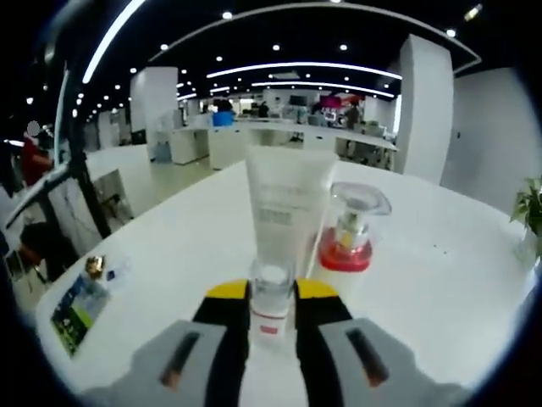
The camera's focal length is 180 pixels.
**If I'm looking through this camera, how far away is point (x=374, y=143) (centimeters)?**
182.9 cm.

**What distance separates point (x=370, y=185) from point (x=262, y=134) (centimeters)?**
Around 247.3 cm, point to point.

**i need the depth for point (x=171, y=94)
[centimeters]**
That's 338.2 cm.

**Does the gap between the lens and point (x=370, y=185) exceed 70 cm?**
No

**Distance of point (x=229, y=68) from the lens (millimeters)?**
That's 4246 mm.

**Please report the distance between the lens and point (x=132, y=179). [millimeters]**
Around 1384 mm.

